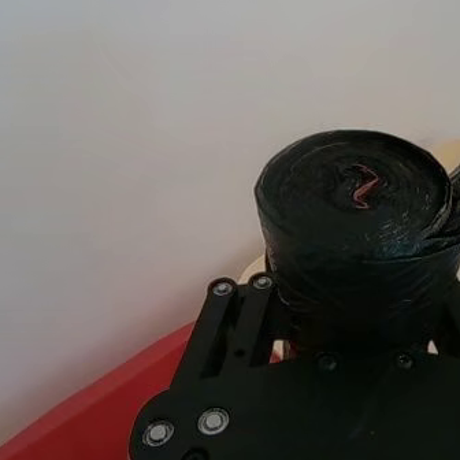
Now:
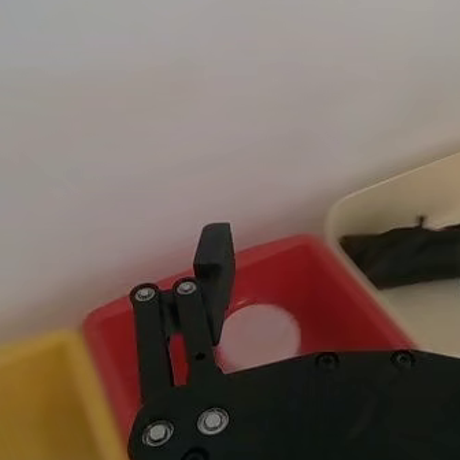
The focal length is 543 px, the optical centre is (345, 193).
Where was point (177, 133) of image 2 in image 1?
[49, 243]
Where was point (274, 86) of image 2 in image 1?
[147, 171]
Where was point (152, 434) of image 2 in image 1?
on the gripper
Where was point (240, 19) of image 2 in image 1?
[88, 116]
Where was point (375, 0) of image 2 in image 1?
[234, 63]
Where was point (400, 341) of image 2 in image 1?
hidden
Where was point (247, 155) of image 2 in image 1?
[136, 245]
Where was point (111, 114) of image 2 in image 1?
out of view
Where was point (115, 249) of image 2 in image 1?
[11, 377]
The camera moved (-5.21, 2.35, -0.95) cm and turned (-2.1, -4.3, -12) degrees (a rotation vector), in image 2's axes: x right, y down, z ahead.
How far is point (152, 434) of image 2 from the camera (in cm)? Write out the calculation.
Same point in image 1: it moves with the camera, so can't triangulate
Depth by eye ≈ 9.8 cm
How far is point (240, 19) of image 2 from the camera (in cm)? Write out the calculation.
Same point in image 1: (88, 116)
Lens distortion: small
Without the rotation = (88, 116) rotated by (2.1, 4.3, 12) degrees = (157, 52)
Parallax in x = 157 - 240 = -83 px
Pixels from centre = 157 - 345 = -188 px
Depth = (focal length × move right - pixels from centre × move ahead) / parallax = (543 × (-5.21) - (-188) × (-0.95)) / (-83) = (-2829.03 - 178.6) / (-83) = -3007.63 / (-83) = 36.2 cm
